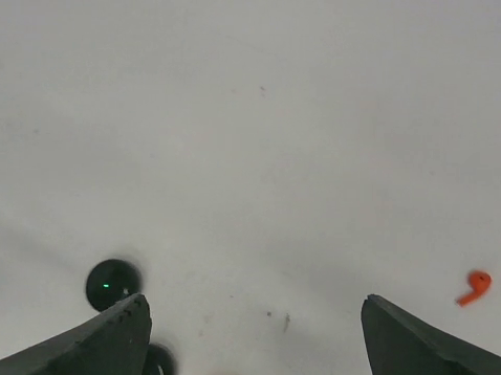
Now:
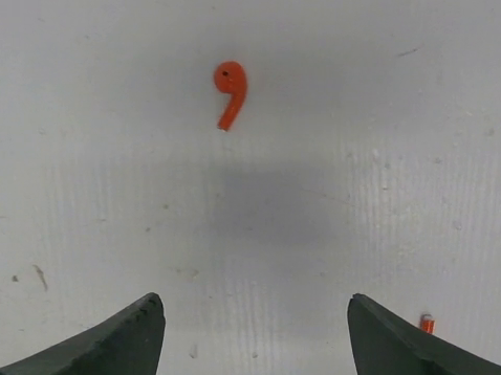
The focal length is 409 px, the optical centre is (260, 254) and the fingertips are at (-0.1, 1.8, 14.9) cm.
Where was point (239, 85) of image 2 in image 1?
[482, 287]
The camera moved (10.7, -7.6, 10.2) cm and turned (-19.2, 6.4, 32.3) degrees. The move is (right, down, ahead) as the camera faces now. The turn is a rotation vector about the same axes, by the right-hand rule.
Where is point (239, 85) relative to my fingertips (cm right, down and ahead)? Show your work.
In image 1: (482, 287)
Lens distortion: small
Without the rotation = (482, 287) rotated by (19.2, -6.4, -32.3) degrees = (387, 40)
Disparity in x = 387 - 239 = 148 px
Pixels from centre = 387 - 260 = 127 px
Depth = (focal length * move right - pixels from centre * move ahead) / disparity = (409 * 10.7 - 127 * 10.2) / 148 = (4376.3 - 1295.4) / 148 = 3080.9 / 148 = 20.8 cm
Right of the camera = (x - centre x) * depth / focal length = (239 - 260) * 20.8 / 409 = -1.1 cm
Down from the camera = (y - centre y) * depth / focal length = (85 - 254) * 20.8 / 409 = -8.6 cm
Offset = (right, down, depth) - fingertips = (-1.1, -8.6, 20.8) - (-0.1, 1.8, 14.9) = (-1.0, -10.4, 5.9) cm
Between the fingers? no
